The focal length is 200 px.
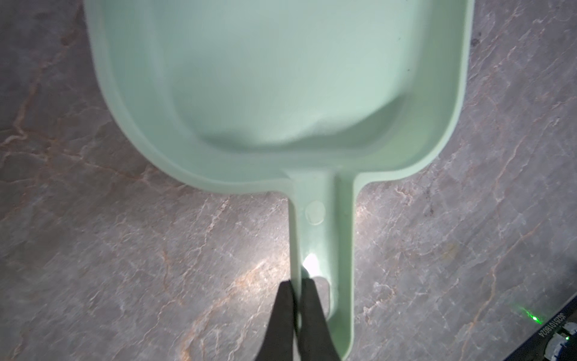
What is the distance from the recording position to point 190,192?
144 millimetres

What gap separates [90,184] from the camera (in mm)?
130

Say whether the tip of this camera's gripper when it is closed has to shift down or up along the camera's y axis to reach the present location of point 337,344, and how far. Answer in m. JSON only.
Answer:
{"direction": "down", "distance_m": 0.020}

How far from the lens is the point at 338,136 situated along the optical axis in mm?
118

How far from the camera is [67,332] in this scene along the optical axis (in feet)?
0.466

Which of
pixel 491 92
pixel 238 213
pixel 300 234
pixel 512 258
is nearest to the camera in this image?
pixel 300 234

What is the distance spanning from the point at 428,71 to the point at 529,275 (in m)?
0.306

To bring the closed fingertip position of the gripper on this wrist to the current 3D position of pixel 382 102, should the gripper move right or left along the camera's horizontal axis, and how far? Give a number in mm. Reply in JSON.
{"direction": "right", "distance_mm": 54}

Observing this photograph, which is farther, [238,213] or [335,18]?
[238,213]

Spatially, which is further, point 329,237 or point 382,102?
point 382,102

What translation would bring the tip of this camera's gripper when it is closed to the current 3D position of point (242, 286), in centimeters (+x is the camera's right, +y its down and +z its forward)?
(-3.9, 3.2, 7.1)

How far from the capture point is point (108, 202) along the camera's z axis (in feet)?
0.440

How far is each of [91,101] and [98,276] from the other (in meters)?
0.109

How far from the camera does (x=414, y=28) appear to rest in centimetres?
11.0

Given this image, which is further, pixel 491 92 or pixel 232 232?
pixel 491 92

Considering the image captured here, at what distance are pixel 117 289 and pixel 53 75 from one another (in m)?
0.133

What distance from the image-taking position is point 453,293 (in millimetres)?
222

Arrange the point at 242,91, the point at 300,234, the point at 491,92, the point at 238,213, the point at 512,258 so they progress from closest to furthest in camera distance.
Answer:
the point at 300,234 → the point at 242,91 → the point at 238,213 → the point at 491,92 → the point at 512,258

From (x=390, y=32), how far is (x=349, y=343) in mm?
149

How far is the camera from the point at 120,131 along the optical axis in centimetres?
12.9

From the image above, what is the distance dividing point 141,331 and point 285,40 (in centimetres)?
21.5

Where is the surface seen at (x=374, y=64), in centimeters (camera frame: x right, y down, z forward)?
(4.7, -6.0, 11.6)

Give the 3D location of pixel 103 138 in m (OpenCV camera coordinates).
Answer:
(-0.119, -0.023, 0.127)

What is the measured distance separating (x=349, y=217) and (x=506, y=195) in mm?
240

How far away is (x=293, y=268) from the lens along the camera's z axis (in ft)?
0.286

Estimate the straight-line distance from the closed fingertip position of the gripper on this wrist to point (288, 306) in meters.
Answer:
0.018

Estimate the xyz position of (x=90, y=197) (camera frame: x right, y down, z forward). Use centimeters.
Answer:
(-13.0, 1.2, 13.1)
